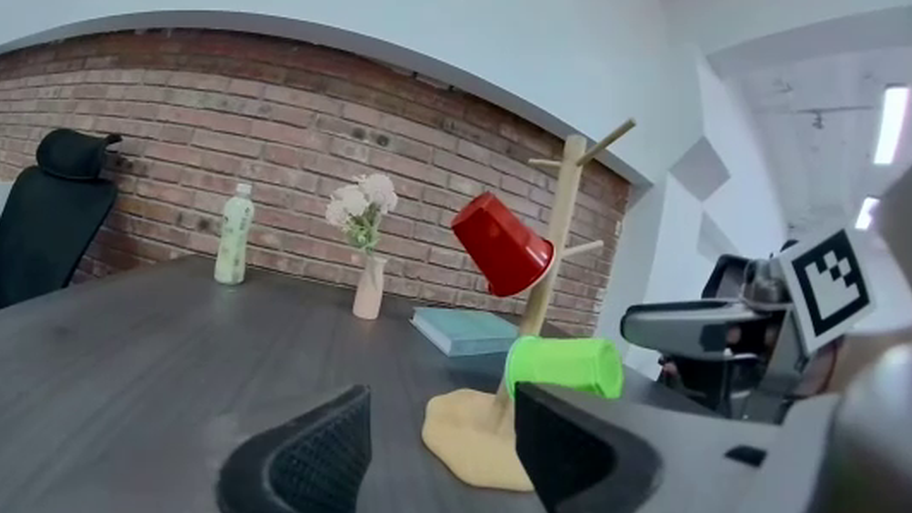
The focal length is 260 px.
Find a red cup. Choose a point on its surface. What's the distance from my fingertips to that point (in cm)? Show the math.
Where the fingertips would meet: pixel (457, 372), depth ≈ 11.0 cm
Red cup: pixel (508, 253), depth ≈ 20.6 cm
Ahead = object depth - fingertip depth = 20.6 - 11.0 = 9.6 cm
Right of the fingertips ≈ 4.8 cm
Down from the fingertips ≈ -5.4 cm
Straight-line distance = √(ahead² + right² + down²) = √(9.6² + 4.8² + (-5.4)²) = 12.0 cm
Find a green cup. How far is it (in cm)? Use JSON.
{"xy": [583, 364], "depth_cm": 16.3}
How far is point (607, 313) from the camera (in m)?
1.012
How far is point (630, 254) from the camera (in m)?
0.970
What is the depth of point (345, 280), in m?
0.732
